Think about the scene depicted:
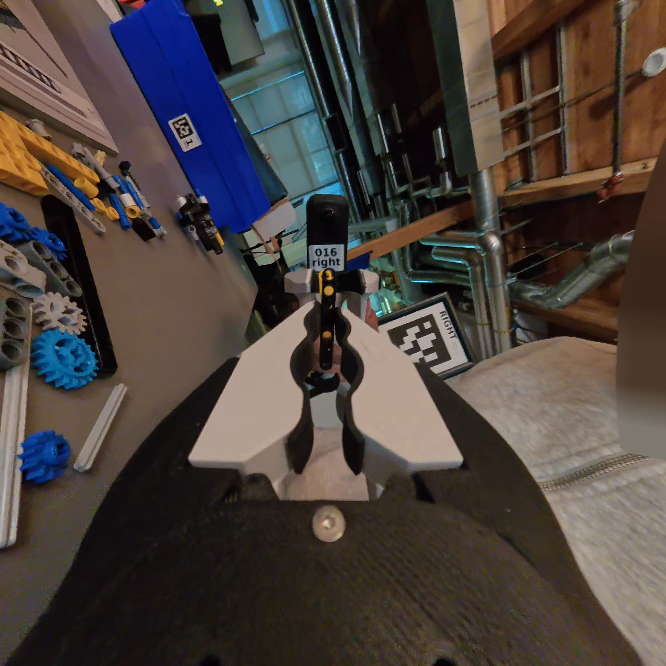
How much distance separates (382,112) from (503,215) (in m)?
2.465

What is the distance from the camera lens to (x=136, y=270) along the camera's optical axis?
179mm

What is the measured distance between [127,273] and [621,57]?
9.235ft

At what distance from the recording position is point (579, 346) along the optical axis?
330 millimetres

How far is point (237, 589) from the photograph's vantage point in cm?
4.3

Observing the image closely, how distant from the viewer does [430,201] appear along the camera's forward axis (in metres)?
3.700

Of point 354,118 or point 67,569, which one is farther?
point 354,118

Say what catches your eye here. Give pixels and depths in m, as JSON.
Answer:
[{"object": "grey table", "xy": [163, 306], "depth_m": 0.193}, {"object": "grey axle", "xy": [101, 425], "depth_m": 0.102}, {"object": "blue bin", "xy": [195, 119], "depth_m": 0.406}, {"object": "small black built module", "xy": [202, 224], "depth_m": 0.328}]

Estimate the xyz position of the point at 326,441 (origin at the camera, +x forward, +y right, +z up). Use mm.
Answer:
(312, -7, -121)

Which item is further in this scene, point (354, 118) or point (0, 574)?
point (354, 118)

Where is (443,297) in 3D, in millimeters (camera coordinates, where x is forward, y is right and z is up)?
(866, 343, 109)

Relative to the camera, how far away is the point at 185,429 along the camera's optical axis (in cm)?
7.1

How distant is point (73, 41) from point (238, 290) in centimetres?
28.8

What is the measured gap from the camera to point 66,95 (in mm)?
178

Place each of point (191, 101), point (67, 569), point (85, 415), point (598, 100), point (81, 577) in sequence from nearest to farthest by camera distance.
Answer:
point (81, 577), point (67, 569), point (85, 415), point (191, 101), point (598, 100)

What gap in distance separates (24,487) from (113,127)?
29.5 centimetres

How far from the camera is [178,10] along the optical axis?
362 mm

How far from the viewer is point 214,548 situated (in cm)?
4.7
